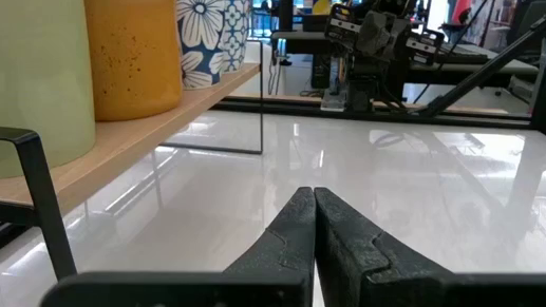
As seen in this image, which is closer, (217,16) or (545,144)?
(217,16)

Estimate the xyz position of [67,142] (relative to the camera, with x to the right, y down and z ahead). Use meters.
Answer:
(-0.115, -0.006, 0.193)

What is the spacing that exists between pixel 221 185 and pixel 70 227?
0.187m

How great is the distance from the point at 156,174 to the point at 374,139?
1.274ft

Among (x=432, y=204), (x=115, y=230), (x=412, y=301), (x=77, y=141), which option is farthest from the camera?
(x=432, y=204)

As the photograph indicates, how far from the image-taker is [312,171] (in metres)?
0.520

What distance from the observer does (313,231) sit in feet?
0.250

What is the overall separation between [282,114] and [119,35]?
565mm

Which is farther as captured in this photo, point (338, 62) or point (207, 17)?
point (338, 62)

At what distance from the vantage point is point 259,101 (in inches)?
33.06

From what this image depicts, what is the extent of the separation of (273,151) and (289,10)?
0.720 meters

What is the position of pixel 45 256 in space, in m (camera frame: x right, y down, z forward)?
(-0.232, 0.106, 0.353)

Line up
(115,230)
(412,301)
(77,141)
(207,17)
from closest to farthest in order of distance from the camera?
(412,301), (77,141), (207,17), (115,230)

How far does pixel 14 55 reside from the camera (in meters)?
0.158

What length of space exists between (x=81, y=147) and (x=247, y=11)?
0.973ft

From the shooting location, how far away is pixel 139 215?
1.371ft

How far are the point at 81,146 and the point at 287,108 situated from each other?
24.06 inches

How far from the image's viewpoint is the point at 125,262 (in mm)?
344

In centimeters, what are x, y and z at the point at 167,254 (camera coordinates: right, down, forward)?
(-10.8, 10.4, 35.3)

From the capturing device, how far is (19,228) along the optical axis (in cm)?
38.7

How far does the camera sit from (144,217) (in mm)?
413

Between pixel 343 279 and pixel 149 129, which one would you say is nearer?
pixel 343 279

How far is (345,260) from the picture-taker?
0.068 metres
